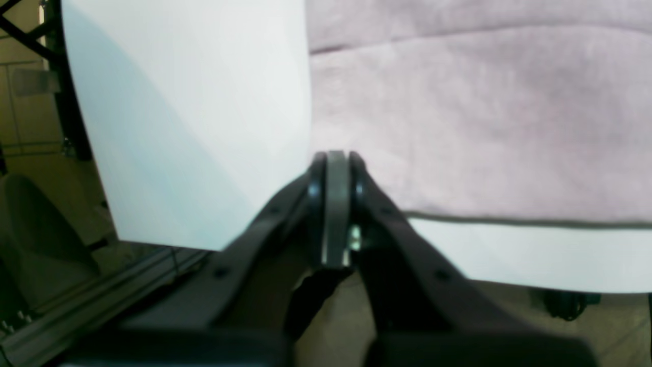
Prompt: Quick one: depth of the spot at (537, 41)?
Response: I'd estimate 0.112 metres.

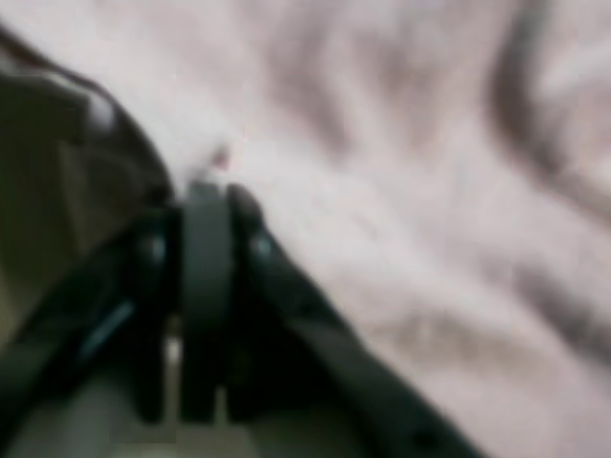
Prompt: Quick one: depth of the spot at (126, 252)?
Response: I'd estimate 0.095 metres.

